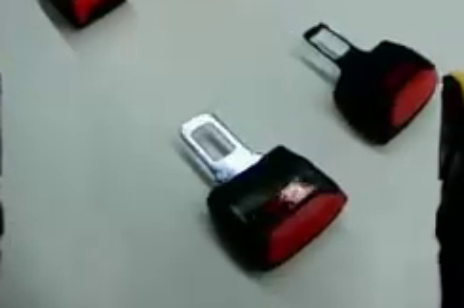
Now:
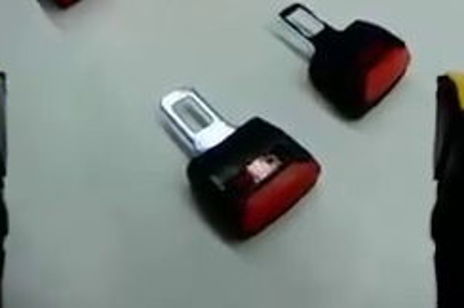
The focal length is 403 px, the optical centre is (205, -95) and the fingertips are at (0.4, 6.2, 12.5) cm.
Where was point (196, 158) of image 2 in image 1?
[218, 188]
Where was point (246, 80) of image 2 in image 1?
[267, 105]
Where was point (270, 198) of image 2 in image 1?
[295, 230]
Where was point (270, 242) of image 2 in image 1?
[293, 274]
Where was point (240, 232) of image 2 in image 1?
[262, 264]
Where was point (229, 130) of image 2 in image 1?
[251, 158]
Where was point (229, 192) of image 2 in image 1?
[252, 224]
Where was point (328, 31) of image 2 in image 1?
[353, 52]
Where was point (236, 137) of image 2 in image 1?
[259, 167]
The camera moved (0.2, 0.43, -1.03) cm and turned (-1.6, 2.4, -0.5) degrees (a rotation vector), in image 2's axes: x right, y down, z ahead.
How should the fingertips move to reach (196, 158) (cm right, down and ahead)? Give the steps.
In image 1: (218, 188)
Lens distortion: too large to triangulate
Estimated depth ~ 15.6 cm
Right of the camera ~ -0.4 cm
Down from the camera ~ 11.4 cm
Offset = (right, down, depth) - fingertips = (-0.4, 11.4, 15.6) - (0.4, 6.2, 12.5) = (-0.8, 5.2, 3.1) cm
Between the fingers? no
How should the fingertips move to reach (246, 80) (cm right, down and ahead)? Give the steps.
In image 1: (267, 105)
Lens distortion: too large to triangulate
Estimated depth ~ 22.2 cm
Right of the camera ~ 2.4 cm
Down from the camera ~ 10.4 cm
Offset = (right, down, depth) - fingertips = (2.4, 10.4, 22.2) - (0.4, 6.2, 12.5) = (2.0, 4.2, 9.7) cm
Between the fingers? no
